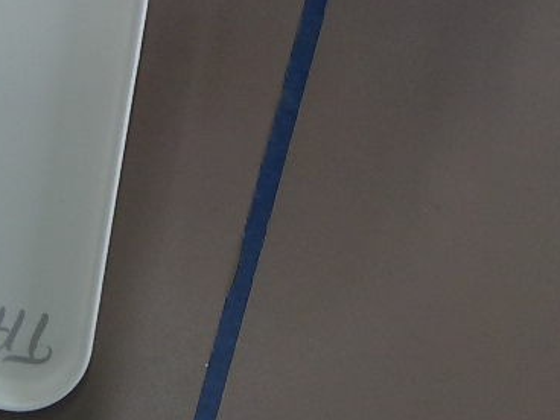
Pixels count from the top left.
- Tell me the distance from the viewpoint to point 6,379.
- 32.5 centimetres
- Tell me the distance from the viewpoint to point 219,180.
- 32.3 centimetres
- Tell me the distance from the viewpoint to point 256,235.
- 32.8 centimetres
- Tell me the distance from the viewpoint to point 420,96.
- 32.6 centimetres
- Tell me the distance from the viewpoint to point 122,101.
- 31.0 centimetres
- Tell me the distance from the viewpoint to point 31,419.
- 33.1 centimetres
